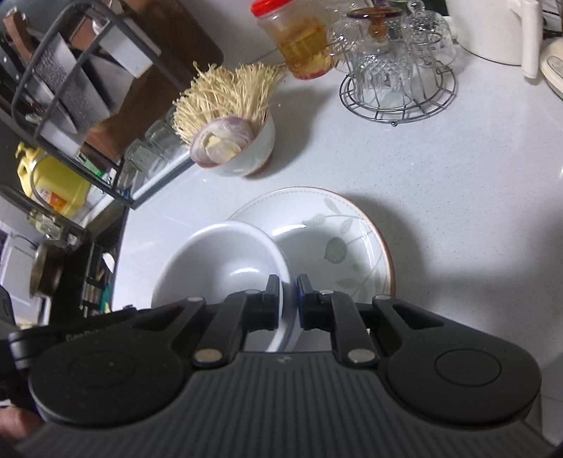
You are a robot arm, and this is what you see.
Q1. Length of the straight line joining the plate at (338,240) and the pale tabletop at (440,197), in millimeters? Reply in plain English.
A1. The distance separating the plate at (338,240) and the pale tabletop at (440,197) is roughly 107 millimeters.

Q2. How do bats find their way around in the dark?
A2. Many bats use echolocation, making high-pitched calls and listening for the echoes.

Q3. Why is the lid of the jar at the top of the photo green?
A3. It's actually red.

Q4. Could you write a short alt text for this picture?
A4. A black gripper reaches over white dishes on a pale kitchen counter, with glasses and a container of garlic behind.

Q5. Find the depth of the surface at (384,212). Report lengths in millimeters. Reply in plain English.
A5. From the lens, the surface at (384,212) is about 236 millimeters away.

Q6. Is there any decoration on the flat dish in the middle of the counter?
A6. Yes, it has a muted leaf design and a thin reddish-brown rim.

